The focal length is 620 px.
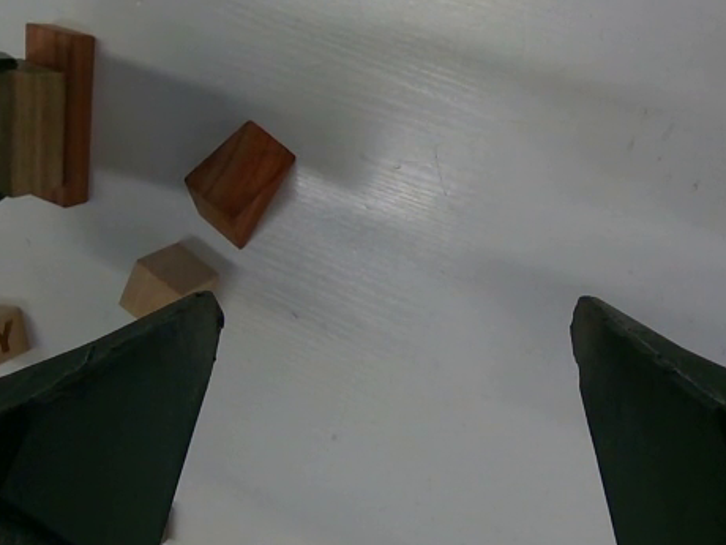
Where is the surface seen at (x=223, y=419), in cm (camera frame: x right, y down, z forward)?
(-7.7, 8.1, 35.8)

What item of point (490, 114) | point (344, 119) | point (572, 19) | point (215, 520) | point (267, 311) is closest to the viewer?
point (572, 19)

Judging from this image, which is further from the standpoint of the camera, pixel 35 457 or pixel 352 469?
pixel 352 469

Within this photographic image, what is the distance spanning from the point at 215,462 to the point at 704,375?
325mm

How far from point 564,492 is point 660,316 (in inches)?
3.84

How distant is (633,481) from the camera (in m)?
0.106

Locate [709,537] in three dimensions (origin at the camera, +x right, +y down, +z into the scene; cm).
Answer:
(4.5, 3.4, 7.8)

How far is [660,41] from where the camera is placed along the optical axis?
211mm

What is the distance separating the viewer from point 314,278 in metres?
0.304

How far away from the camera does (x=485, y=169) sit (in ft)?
0.829

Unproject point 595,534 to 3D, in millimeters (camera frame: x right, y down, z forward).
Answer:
(108, 121, 286)

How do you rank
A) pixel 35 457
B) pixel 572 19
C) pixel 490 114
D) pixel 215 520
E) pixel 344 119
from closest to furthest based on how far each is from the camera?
1. pixel 35 457
2. pixel 572 19
3. pixel 490 114
4. pixel 344 119
5. pixel 215 520

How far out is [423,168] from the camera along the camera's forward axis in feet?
0.864

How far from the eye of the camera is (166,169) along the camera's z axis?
31.9 cm

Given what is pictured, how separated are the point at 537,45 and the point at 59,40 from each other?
22.7 centimetres

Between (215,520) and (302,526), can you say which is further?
(215,520)

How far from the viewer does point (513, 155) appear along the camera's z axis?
246 millimetres

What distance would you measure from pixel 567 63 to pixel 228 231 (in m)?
0.169

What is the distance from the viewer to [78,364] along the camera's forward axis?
103 millimetres

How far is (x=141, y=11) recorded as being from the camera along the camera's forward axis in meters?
0.296

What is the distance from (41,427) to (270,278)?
0.749ft

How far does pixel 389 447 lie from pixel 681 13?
234 mm

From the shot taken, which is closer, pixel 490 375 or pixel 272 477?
pixel 490 375
